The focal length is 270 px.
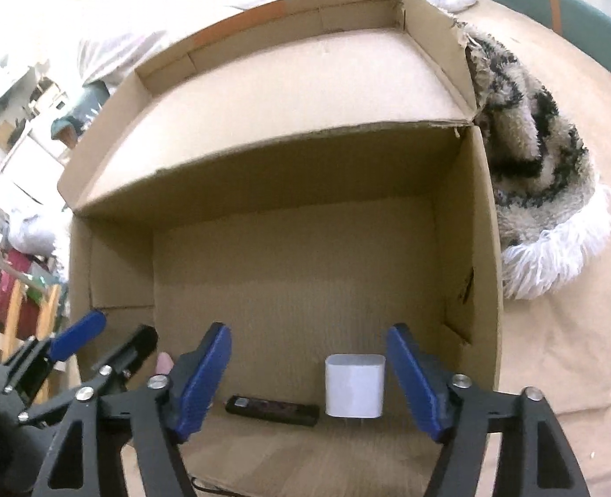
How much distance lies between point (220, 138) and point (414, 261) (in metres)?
0.15

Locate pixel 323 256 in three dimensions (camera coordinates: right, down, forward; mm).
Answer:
(14, 6, 206)

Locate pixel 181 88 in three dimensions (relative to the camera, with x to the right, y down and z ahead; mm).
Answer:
(-122, -157, 212)

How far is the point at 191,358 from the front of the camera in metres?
0.08

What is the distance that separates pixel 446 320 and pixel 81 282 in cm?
28.8

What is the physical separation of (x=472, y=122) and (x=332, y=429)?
21.4cm

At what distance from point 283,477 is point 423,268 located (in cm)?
17.0

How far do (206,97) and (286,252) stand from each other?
0.446ft

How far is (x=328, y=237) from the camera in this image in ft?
0.68

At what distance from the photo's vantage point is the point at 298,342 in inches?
8.02

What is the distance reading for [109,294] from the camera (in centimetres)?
19.8

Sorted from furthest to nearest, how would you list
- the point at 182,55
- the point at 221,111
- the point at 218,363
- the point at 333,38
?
the point at 182,55 > the point at 333,38 > the point at 221,111 > the point at 218,363

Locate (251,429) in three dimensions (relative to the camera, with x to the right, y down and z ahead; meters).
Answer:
(-0.043, 0.141, 0.175)

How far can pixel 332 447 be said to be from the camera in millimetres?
147

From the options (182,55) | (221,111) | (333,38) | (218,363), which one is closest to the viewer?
(218,363)

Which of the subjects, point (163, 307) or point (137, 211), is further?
point (163, 307)

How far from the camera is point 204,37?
0.20 meters

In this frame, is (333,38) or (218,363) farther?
(333,38)

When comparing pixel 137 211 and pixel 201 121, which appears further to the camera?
pixel 137 211

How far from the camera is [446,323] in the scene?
6.46 inches

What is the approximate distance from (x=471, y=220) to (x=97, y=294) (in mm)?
276

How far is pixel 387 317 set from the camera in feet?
0.61

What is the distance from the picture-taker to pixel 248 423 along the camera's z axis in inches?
7.28
